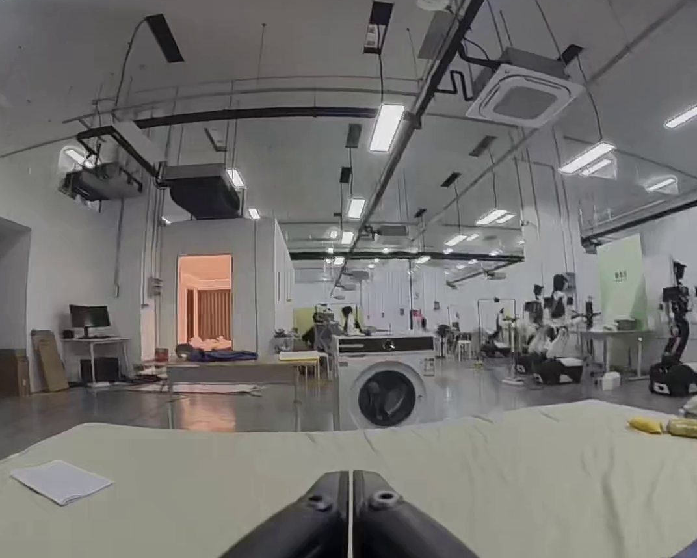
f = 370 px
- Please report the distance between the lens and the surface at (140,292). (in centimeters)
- Estimated at 603.7 cm.
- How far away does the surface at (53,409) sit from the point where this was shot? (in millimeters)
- It's 3162 mm away.
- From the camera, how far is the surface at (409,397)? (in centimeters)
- 218.0 cm.
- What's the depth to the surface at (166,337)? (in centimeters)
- The surface at (166,337) sits about 664.2 cm away.
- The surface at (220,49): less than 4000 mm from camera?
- no
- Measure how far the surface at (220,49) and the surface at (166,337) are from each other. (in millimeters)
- ~5380 mm
